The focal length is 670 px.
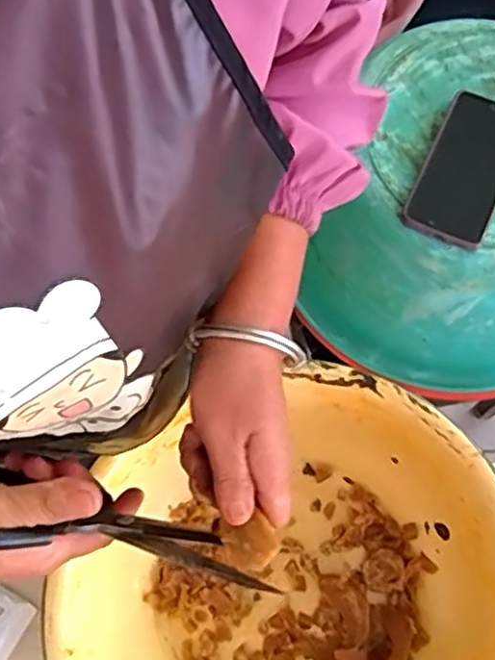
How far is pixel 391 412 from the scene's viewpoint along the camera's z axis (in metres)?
0.520

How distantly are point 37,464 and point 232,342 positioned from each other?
0.149 m

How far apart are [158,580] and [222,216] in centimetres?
38.3

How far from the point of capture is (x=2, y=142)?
21.5cm

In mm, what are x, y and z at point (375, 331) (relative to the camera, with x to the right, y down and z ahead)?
(139, 2, 716)

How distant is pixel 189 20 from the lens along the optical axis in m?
0.233

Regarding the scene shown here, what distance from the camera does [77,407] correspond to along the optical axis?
1.065 ft

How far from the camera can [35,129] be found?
0.718 feet

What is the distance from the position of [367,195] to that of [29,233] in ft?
1.476

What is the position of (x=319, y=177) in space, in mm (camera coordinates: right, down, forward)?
(41, -85, 376)

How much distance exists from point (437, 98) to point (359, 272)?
0.190 m

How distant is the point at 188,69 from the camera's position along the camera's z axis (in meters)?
0.241

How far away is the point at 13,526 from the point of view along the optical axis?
33.0cm

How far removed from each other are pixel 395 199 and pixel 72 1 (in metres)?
0.472

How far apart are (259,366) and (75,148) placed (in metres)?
0.170

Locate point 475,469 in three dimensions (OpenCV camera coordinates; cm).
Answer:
(17.4, 10.7, 49.9)

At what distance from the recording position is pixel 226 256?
1.112 ft

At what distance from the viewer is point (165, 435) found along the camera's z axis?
527 millimetres
